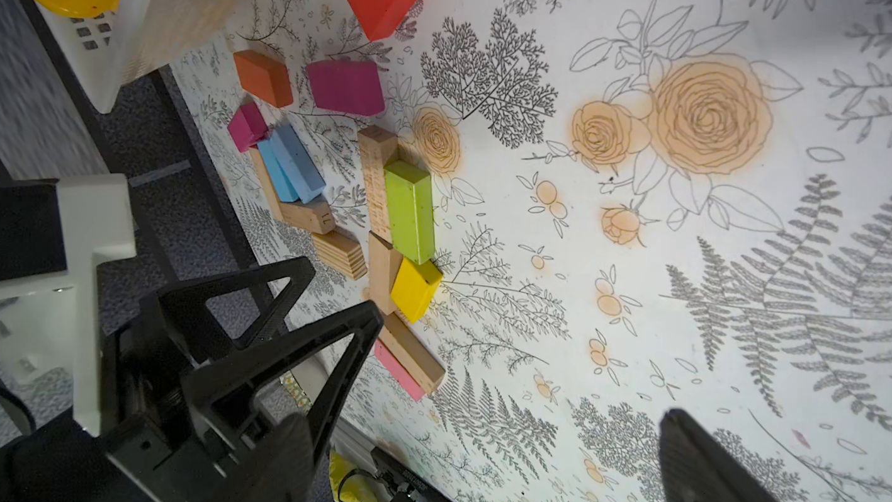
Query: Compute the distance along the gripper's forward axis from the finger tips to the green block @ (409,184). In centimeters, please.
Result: 17.4 centimeters from the fingertips.
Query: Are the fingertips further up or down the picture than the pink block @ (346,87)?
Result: In the picture, the fingertips appear further down.
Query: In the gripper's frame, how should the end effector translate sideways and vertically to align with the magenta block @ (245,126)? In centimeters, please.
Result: Go 22.8 centimeters to the left and 3.9 centimeters down.
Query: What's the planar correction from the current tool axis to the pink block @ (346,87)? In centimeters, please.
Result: Aligning the claw with the pink block @ (346,87) in the end effector's frame takes 8.6 centimeters to the left and 2.5 centimeters up.
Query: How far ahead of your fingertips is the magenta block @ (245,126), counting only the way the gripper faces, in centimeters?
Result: 32.4 centimeters from the fingertips.
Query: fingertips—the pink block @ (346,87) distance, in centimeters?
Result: 22.1 centimeters.
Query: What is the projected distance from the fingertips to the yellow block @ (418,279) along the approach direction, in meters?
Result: 0.180 meters ahead.
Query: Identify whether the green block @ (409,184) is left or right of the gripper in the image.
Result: That's left.
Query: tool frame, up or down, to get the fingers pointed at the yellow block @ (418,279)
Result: For pointing at the yellow block @ (418,279), the required vertical shift in the end effector's frame is down.
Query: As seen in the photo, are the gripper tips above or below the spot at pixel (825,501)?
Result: In the photo, the gripper tips are above the spot at pixel (825,501).
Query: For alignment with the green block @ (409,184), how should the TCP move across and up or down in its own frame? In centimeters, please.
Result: To line the gripper up with the green block @ (409,184) in its own frame, it should move 4.6 centimeters to the left and 2.4 centimeters down.
